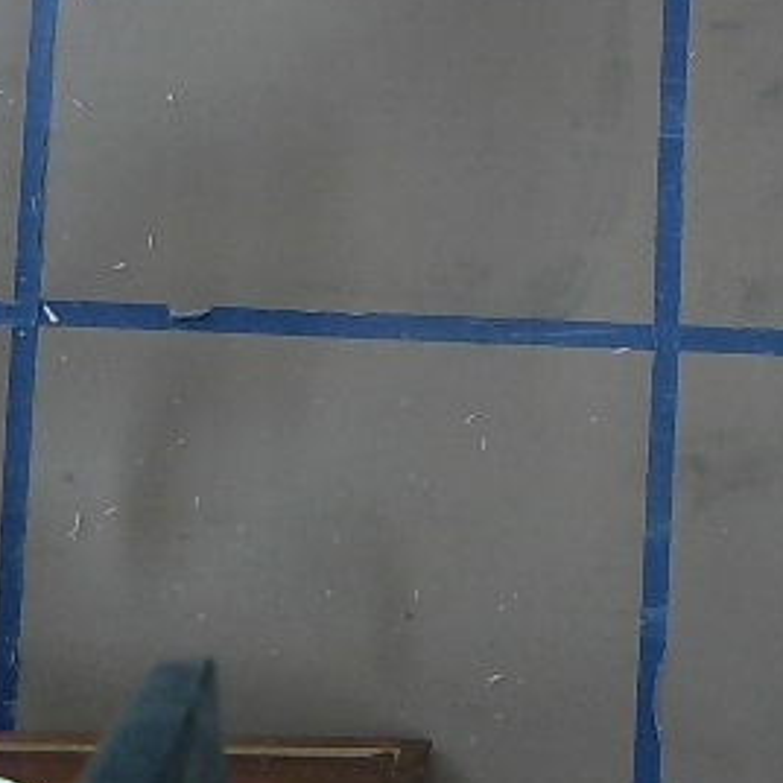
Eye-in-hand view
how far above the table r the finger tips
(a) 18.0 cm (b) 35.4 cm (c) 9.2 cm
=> (b) 35.4 cm
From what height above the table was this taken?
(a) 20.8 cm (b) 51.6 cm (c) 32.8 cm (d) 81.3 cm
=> (b) 51.6 cm
